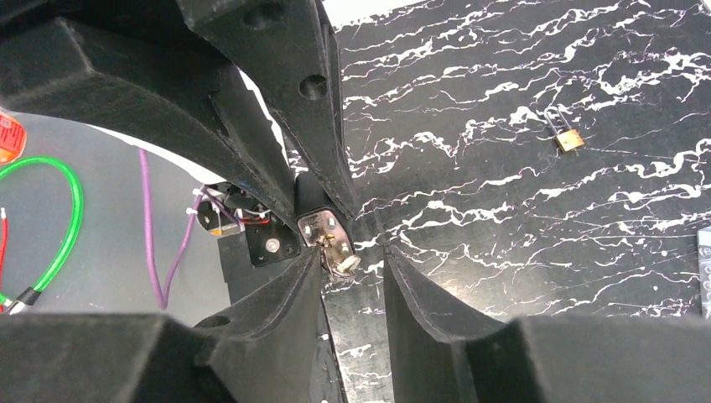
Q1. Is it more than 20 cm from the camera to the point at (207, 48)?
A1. No.

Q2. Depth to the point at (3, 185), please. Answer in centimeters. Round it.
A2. Close to 57 cm.

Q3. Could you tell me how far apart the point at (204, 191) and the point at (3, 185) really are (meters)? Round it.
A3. Around 0.34 m.

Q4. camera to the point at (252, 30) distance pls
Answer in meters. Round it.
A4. It's about 0.07 m away.

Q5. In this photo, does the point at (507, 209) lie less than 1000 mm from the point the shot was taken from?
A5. Yes.

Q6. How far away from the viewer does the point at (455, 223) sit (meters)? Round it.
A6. 0.50 m.

